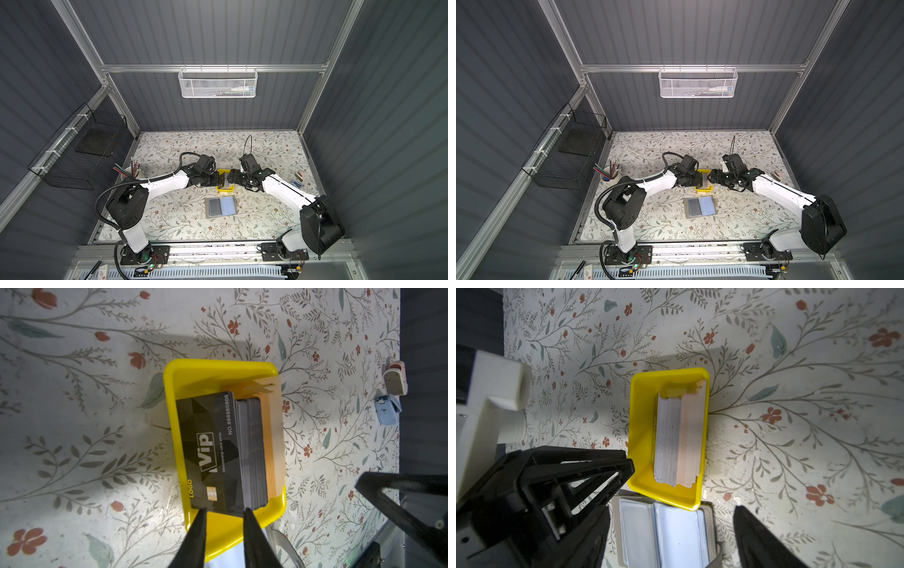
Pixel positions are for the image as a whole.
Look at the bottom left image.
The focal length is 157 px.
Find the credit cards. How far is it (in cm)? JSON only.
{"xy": [252, 452], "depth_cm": 12.3}
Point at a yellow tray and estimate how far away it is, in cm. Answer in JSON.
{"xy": [218, 370], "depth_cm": 11.2}
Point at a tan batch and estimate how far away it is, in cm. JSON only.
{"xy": [273, 438], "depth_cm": 13.2}
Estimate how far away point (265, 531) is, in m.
0.190
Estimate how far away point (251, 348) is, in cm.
17.1
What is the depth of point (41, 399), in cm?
9.7
